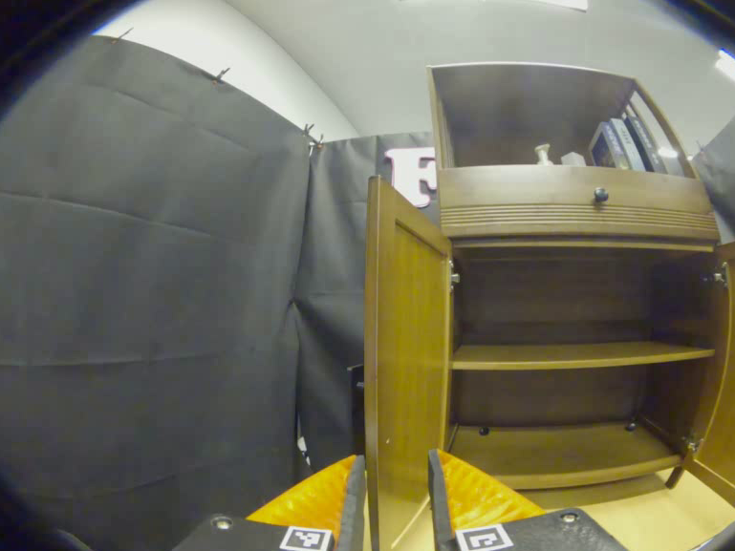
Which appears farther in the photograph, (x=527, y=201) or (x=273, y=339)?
(x=273, y=339)

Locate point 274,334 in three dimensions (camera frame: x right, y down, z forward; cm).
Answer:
(-30.3, 21.2, 94.1)

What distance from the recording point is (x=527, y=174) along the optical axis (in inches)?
17.19

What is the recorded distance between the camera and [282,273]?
1.009 metres

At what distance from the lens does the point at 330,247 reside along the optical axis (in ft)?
3.631

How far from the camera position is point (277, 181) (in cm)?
101.9

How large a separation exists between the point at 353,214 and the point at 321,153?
0.362m

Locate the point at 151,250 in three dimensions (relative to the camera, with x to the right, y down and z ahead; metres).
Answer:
(-0.551, -0.086, 0.638)

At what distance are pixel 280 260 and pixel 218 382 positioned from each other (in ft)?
1.615

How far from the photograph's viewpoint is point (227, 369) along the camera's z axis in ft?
2.517

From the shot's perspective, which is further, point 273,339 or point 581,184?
point 273,339

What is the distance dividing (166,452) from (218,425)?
19.0 cm

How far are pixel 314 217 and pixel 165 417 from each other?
0.913m

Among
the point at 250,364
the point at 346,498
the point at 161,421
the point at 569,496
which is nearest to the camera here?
the point at 346,498

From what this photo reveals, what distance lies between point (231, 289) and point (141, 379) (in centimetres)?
39.0

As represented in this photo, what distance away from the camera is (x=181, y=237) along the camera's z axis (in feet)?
2.342

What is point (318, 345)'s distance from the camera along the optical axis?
1.032 metres

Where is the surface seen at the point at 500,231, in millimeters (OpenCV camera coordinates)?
(203, -81, 436)

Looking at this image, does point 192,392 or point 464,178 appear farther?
point 192,392

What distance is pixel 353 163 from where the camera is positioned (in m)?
1.227

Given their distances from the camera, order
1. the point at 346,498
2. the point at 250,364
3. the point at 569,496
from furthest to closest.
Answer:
1. the point at 250,364
2. the point at 569,496
3. the point at 346,498

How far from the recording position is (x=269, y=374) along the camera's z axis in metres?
0.887

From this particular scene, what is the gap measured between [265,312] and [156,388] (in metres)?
0.437
